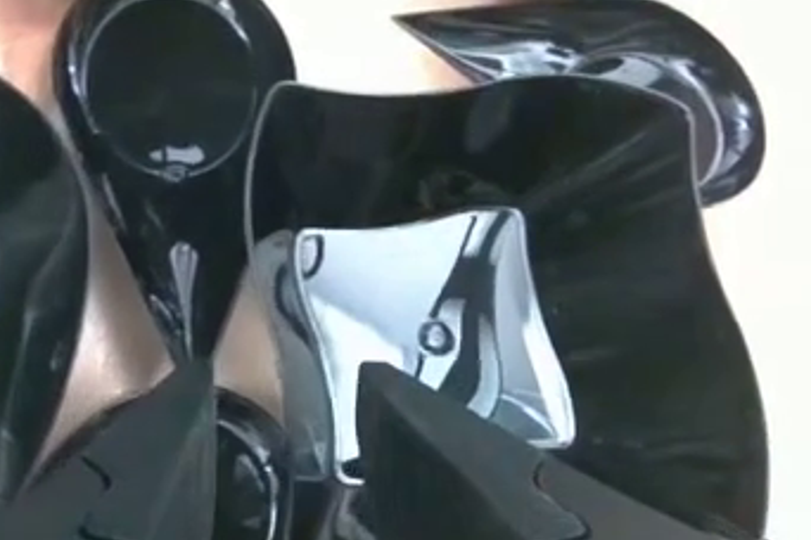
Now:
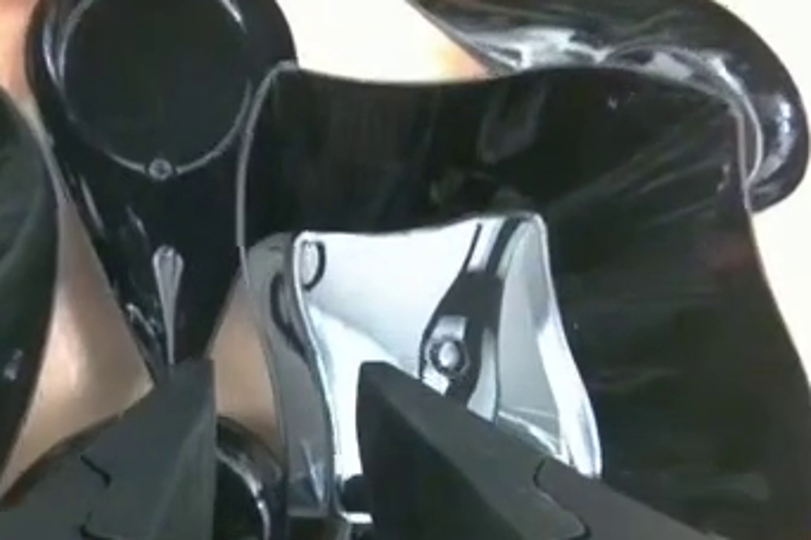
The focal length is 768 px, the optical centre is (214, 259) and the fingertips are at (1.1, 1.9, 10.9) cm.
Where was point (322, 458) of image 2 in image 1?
[323, 437]
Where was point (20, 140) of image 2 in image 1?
[52, 150]
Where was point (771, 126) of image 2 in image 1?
[730, 125]
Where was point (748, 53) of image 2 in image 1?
[710, 59]
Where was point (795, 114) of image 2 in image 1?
[752, 113]
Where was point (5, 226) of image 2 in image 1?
[42, 225]
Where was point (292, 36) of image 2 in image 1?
[290, 50]
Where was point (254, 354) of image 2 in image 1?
[262, 337]
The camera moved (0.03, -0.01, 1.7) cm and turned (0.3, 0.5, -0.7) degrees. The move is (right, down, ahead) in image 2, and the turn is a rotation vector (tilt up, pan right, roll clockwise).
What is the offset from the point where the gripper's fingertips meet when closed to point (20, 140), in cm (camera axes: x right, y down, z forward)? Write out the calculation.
Same point in image 1: (52, 150)
Lens distortion: small
Corrected for the turn = (52, 150) rotated by (-0.3, -0.5, 0.7) degrees = (46, 152)
Parallax in x = 46 − 20 = 26 px
Pixels from centre = 46 − 214 = -168 px
Depth = (focal length × move right − pixels from centre × move ahead) / parallax = (768 × 0.03 − (-168) × 1.7) / 26 = (23.04 − (-285.6)) / 26 = 308.64 / 26 = 11.9 cm
Right of the camera = (x − centre x) × depth / focal length = (20 − 214) × 11.9 / 768 = -3.0 cm
Down from the camera = (y − centre y) × depth / focal length = (140 − 259) × 11.9 / 768 = -1.8 cm
Offset = (right, down, depth) − fingertips = (-3.0, -1.8, 11.9) − (1.1, 1.9, 10.9) = (-4.1, -3.7, 1.0) cm
If I closed now, would that point be between the fingertips? no
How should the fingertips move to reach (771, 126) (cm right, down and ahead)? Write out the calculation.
Same point in image 1: (730, 125)
Lens distortion: small
Corrected for the turn = (730, 125) rotated by (-0.3, -0.5, 0.7) degrees = (721, 136)
Parallax in x = 721 − 771 = -50 px
Pixels from centre = 721 − 214 = 507 px
Depth = (focal length × move right − pixels from centre × move ahead) / parallax = (768 × 0.03 − 507 × 1.7) / (-50) = (23.04 − 861.9) / (-50) = -838.86 / (-50) = 16.8 cm
Right of the camera = (x − centre x) × depth / focal length = (771 − 214) × 16.8 / 768 = 12.2 cm
Down from the camera = (y − centre y) × depth / focal length = (126 − 259) × 16.8 / 768 = -2.9 cm
Offset = (right, down, depth) − fingertips = (12.2, -2.9, 16.8) − (1.1, 1.9, 10.9) = (11.1, -4.8, 5.9) cm
If I closed now, would that point be between the fingertips? no
